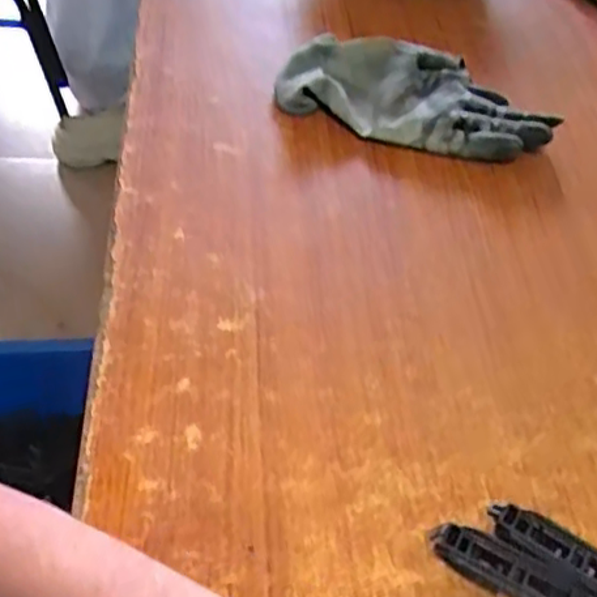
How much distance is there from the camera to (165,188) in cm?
51.5

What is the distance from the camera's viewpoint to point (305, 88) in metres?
0.566

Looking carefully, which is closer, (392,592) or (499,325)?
(392,592)

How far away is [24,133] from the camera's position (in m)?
1.504

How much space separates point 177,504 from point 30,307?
2.963 feet

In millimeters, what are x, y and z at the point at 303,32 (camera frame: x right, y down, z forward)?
(5, -234, 671)

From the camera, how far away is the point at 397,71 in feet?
1.949

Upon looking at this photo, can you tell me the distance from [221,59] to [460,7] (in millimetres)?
251

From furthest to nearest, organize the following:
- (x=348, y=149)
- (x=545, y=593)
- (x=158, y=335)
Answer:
(x=348, y=149), (x=158, y=335), (x=545, y=593)

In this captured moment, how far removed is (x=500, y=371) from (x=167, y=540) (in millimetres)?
210

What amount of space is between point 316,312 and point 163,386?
10.1 cm

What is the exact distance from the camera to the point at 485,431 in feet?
1.365

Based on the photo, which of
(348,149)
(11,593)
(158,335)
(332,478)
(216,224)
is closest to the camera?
(11,593)

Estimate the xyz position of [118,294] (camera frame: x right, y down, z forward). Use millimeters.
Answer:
(-105, -2, 450)

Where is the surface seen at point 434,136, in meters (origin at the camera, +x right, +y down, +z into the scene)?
(0.100, -0.119, 0.561)

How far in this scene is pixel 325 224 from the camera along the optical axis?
19.73 inches

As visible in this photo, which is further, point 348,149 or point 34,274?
point 34,274

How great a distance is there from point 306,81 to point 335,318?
0.701 ft

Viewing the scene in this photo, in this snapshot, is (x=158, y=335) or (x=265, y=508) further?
(x=158, y=335)

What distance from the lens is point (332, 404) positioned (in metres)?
0.414

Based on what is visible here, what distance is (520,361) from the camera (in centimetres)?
45.2

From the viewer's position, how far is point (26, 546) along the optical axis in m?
0.268

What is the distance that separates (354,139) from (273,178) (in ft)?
0.236
